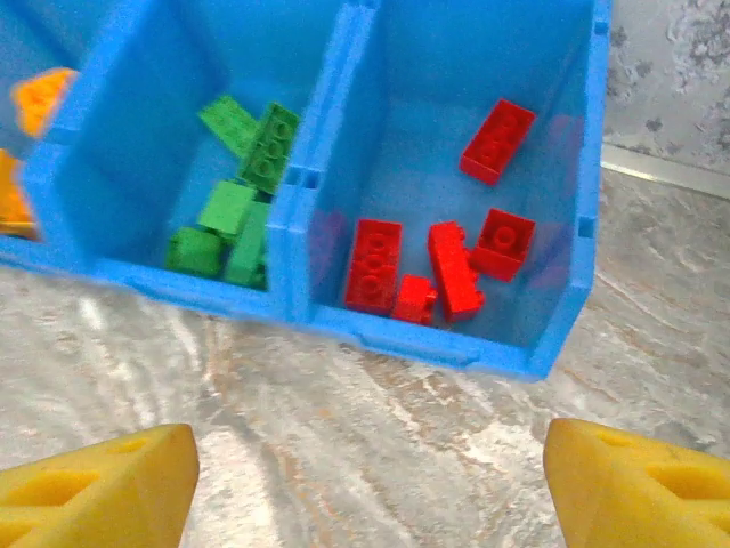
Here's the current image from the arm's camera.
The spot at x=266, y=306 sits 27.3 centimeters from the camera.
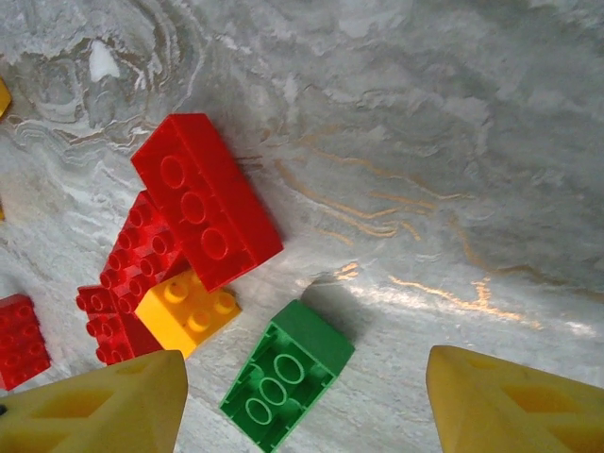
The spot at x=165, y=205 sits 14.8 centimeters from the camera.
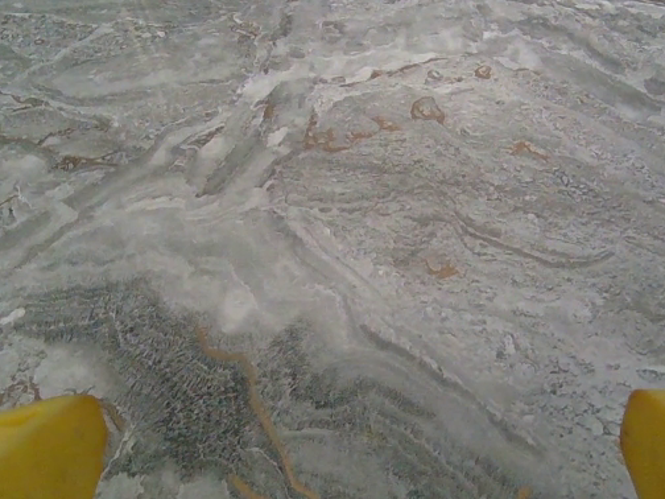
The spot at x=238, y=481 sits 13.7 centimeters from the camera.
